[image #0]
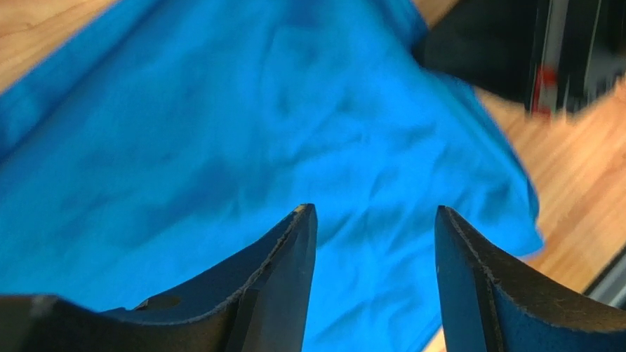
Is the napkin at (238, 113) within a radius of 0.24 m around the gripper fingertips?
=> yes
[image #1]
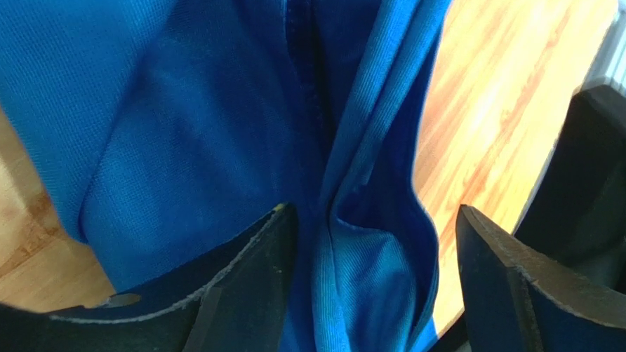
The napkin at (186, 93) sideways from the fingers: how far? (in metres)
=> left 0.049 m
